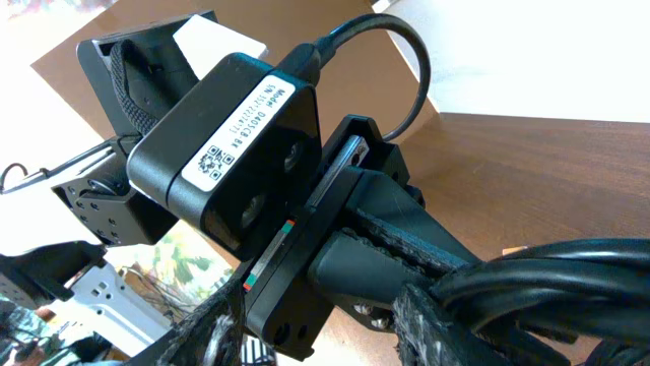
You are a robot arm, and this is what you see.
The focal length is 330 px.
Prompt: What's the distance from my viewpoint to pixel 370,167? [mm] No need to be exact.
Response: around 155 mm

Prompt: Give the depth of pixel 98,127 relative to the camera. [mm] No need to be exact.
Response: around 821 mm

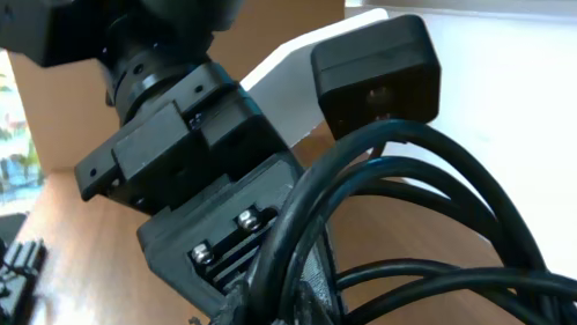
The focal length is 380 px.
Prompt: What's the distance from my viewpoint to pixel 363,204? [mm] No need to be exact.
Response: around 787 mm

Prompt: Give the depth of pixel 112,192 relative to the camera. [mm] No need to be exact.
Response: around 124 mm

